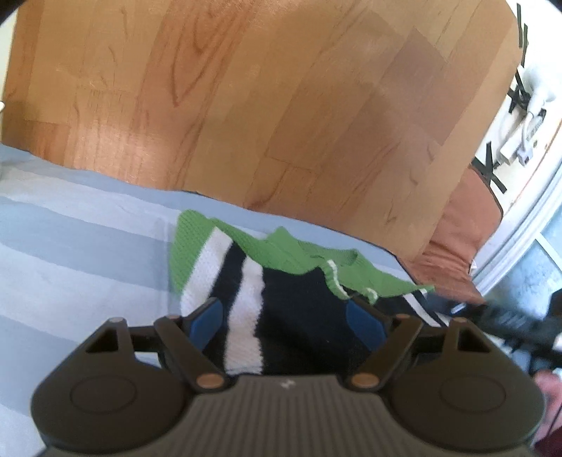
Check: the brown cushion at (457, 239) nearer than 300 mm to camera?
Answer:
No
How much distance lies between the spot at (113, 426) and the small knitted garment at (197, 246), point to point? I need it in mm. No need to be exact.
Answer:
173 mm
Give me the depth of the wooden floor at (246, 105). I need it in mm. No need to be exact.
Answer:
274 mm
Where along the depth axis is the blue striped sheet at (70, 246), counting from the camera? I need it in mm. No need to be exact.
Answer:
165 mm
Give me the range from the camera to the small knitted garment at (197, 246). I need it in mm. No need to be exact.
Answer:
202 mm
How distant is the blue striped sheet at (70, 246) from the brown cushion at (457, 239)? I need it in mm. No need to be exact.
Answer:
679 mm
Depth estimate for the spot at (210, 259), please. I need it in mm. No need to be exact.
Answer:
200 mm
